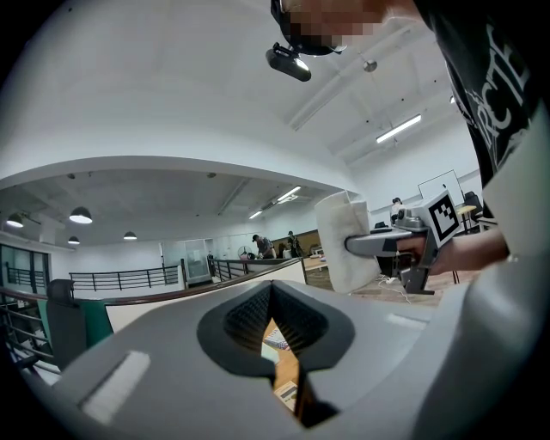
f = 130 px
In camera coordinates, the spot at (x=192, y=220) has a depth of 496 centimeters.
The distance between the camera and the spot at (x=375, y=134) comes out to 270 centimeters.
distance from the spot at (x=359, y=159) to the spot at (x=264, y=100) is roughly 368 centimeters
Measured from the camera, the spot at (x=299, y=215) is 537 centimeters away.
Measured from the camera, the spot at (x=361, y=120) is 246 centimeters away.
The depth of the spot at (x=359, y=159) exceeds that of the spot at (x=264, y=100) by 190 centimeters.
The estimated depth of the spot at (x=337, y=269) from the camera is 20 centimeters.
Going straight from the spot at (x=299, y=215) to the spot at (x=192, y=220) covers 452 centimeters.
